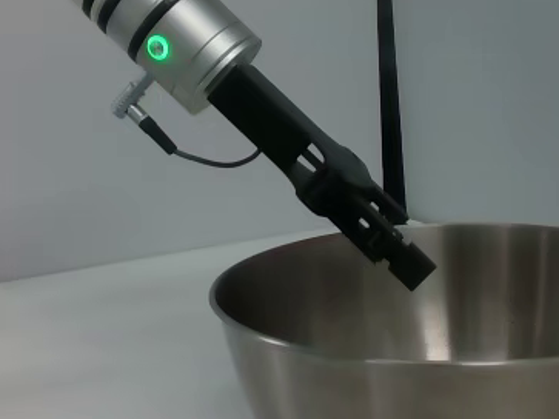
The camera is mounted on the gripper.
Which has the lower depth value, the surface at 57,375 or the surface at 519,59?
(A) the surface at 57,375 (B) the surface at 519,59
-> (A) the surface at 57,375
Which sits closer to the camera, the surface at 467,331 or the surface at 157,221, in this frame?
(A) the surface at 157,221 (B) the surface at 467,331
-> (B) the surface at 467,331
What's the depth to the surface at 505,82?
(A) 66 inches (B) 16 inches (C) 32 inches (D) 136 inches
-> (C) 32 inches
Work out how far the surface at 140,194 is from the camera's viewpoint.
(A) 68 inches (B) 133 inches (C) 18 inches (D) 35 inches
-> (D) 35 inches
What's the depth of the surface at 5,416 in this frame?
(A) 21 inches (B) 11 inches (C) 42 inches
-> (A) 21 inches
